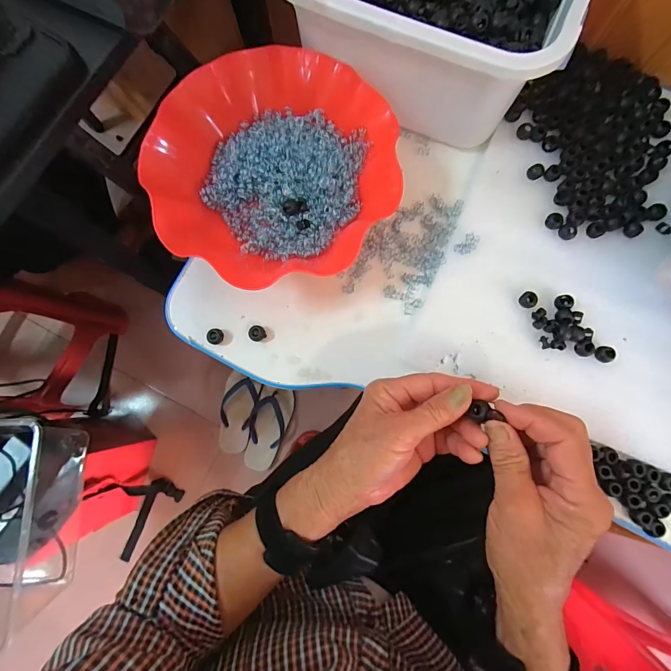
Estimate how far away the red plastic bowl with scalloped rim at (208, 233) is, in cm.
34.9
